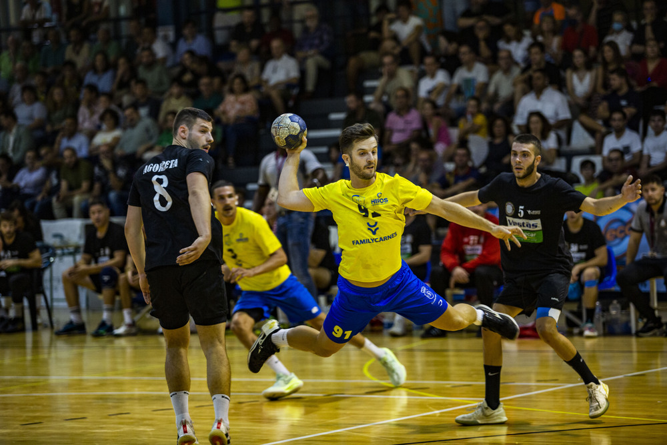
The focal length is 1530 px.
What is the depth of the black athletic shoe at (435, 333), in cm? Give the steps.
Edges: (421, 334), (446, 334)
Real size across the view ≈ 34.0 cm
Apparent size = 446 - 421 = 25 px
Depth = focal length · real size / apparent size = 1530 · 34.0 / 25 = 2080.8 cm
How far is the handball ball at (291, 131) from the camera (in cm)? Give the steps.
Edges: (271, 129), (306, 129)
Real size across the view ≈ 23.7 cm
Apparent size = 306 - 271 = 35 px
Depth = focal length · real size / apparent size = 1530 · 23.7 / 35 = 1036.0 cm
